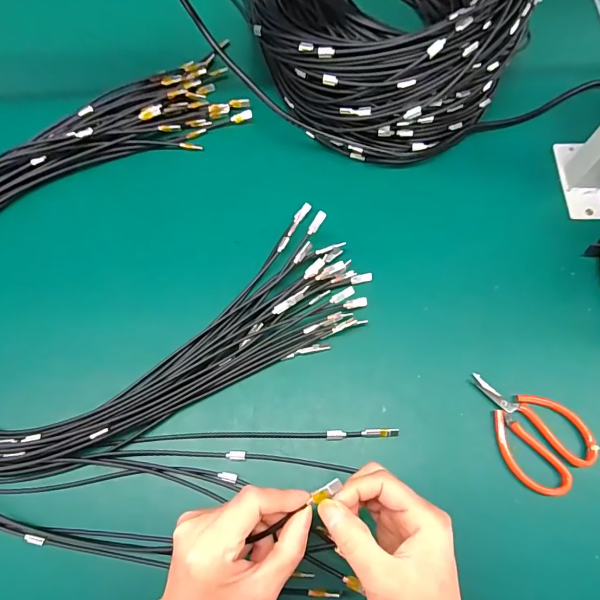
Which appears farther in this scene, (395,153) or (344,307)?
(395,153)

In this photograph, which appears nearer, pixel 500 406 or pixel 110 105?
pixel 500 406

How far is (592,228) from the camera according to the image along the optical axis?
0.445m

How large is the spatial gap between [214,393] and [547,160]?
439mm

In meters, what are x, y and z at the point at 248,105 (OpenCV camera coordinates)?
(-0.062, -0.227, 0.520)

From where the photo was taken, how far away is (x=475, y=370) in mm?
381

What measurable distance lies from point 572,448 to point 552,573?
103mm

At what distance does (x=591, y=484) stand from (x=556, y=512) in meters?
0.039

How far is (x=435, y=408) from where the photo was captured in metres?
0.366

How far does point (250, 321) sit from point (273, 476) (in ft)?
0.478

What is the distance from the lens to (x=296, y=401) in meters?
0.372

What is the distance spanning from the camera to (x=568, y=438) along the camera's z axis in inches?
13.73

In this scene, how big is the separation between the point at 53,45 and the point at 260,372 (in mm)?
628

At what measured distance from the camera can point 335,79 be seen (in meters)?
0.439

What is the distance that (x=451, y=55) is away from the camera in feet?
1.363

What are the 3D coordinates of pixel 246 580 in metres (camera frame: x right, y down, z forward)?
(-0.030, 0.160, 0.215)

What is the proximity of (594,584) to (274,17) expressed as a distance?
2.045 feet

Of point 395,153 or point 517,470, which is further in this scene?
point 395,153

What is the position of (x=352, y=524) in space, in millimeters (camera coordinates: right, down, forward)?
(31, 131, 224)

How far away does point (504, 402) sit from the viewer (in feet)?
1.201

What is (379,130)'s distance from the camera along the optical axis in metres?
0.470
